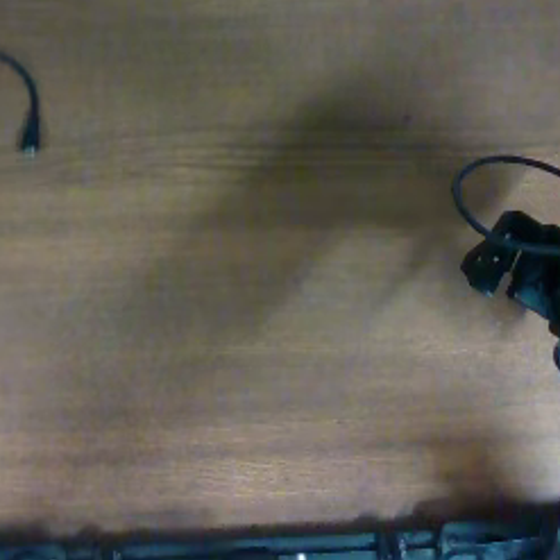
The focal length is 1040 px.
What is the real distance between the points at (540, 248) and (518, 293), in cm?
3.9
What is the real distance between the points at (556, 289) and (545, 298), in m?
0.01
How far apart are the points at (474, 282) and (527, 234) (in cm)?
5.5
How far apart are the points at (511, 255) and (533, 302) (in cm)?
4.1
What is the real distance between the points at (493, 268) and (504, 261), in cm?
1.0
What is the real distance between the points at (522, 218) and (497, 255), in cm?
3.5
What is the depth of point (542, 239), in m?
0.76
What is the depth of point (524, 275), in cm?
75.6
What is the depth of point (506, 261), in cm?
77.6
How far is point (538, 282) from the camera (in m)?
0.76
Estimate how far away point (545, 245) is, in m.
0.76
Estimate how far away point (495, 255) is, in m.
0.77
